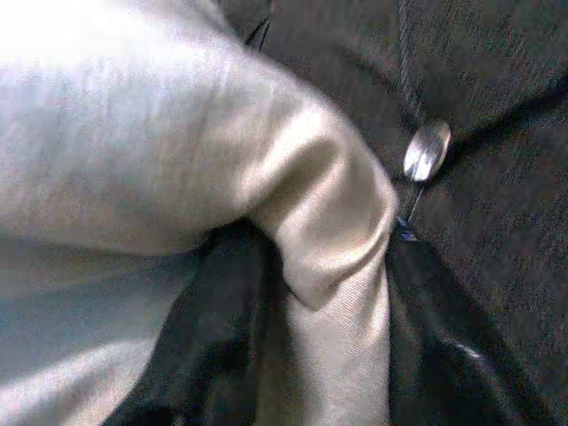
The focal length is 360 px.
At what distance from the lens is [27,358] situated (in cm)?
7.6

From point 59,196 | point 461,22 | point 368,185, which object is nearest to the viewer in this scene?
point 59,196

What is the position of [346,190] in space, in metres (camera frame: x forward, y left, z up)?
(0.072, -0.012, 0.004)

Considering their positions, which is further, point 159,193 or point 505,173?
point 505,173

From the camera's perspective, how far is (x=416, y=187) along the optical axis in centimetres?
10.6

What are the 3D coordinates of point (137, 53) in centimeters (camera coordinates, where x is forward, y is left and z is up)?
(6.0, 2.4, 2.6)

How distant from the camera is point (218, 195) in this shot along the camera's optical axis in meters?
0.065

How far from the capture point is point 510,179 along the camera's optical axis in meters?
0.086

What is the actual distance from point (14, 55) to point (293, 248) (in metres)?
0.056

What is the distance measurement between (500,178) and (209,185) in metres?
0.069

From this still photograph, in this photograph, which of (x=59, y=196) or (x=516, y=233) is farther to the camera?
(x=516, y=233)

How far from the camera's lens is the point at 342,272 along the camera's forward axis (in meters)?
0.074

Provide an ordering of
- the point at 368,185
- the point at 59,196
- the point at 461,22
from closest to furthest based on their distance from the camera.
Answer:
the point at 59,196 → the point at 368,185 → the point at 461,22

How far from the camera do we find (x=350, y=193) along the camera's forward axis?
2.89 inches

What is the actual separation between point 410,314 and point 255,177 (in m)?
0.038

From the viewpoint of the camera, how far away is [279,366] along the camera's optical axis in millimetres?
75

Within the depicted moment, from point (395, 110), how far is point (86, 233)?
3.76 inches

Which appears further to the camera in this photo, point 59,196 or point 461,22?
point 461,22

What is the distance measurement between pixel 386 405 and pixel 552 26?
0.289 feet

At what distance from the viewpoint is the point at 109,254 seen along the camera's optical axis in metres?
0.070

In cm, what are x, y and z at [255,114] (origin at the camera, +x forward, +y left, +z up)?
(6.4, 0.5, 1.7)

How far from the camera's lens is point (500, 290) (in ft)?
0.266

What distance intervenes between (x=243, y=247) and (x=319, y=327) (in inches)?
0.89
